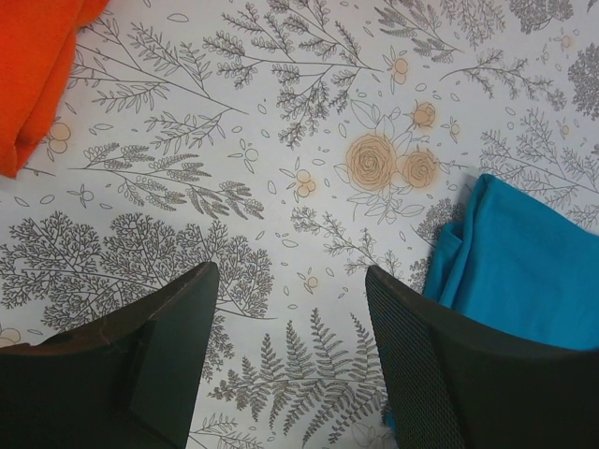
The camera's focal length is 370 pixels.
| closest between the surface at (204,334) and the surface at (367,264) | the surface at (204,334) |
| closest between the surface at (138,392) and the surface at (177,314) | the surface at (138,392) |
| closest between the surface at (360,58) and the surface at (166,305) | the surface at (166,305) |
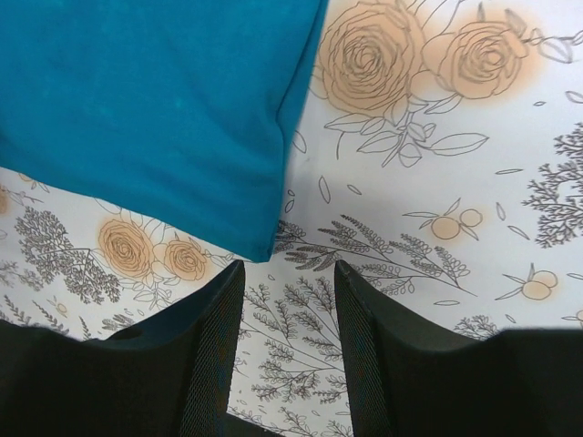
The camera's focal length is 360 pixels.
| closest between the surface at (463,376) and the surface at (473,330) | the surface at (463,376) |
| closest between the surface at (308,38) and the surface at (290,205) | the surface at (308,38) |
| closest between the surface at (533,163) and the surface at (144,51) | the surface at (533,163) |
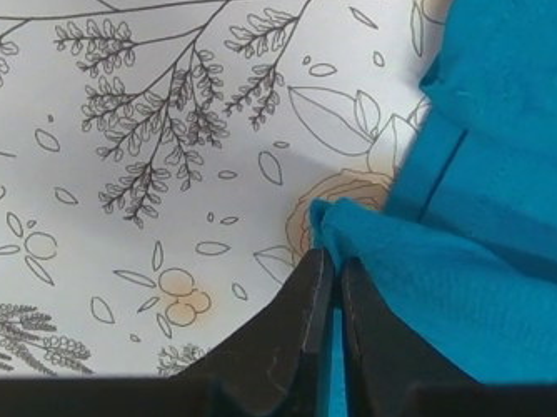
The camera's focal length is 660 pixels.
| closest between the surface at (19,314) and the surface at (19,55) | the surface at (19,55) |
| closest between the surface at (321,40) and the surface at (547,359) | the surface at (321,40) |
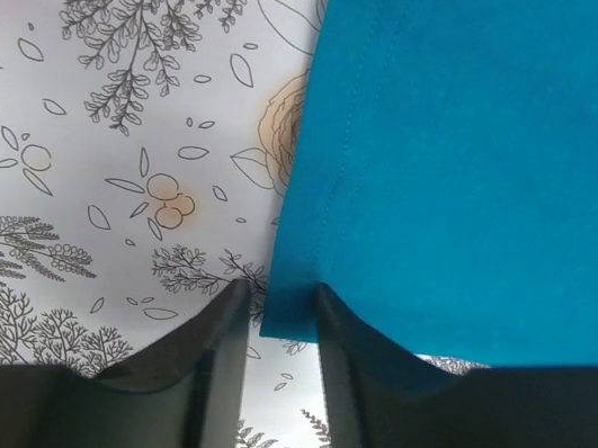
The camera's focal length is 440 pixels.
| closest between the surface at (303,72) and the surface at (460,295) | the surface at (303,72) |
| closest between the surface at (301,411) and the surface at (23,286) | the surface at (23,286) |
